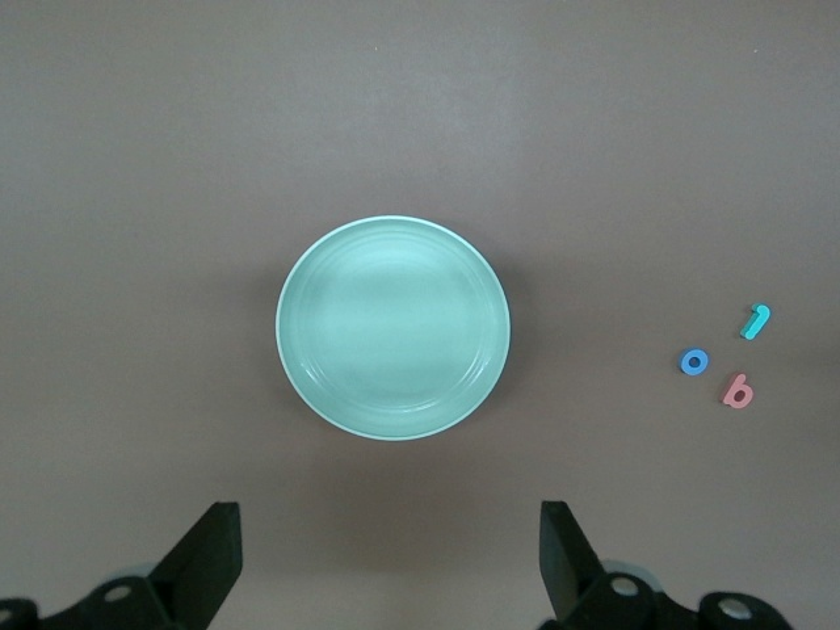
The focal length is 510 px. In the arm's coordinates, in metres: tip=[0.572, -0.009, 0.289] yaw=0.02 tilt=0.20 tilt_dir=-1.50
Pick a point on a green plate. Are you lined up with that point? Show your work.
Green plate: pixel (395, 320)
Spot straight below the gripper: (407, 298)
Gap right in the image: about -0.011 m
Gap up in the image: about -0.020 m
Image right, in the arm's axes = (cos(yaw), sin(yaw)) = (cos(0.02), sin(0.02)) = (1.000, 0.020)
Image up, in the arm's axes = (-sin(yaw), cos(yaw)) = (-0.020, 1.000)
Move = gap right * image right + gap up * image up = -0.011 * (1.000, 0.020) + (-0.020) * (-0.020, 1.000) = (-0.011, -0.020) m
Goal = tip + move = (0.572, -0.009) + (-0.011, -0.020) = (0.561, -0.029) m
Length of the move = sqrt((-0.011)^2 + (-0.020)^2) = 0.023 m
Lined up (within 0.02 m)? 0.023 >= 0.02, so no
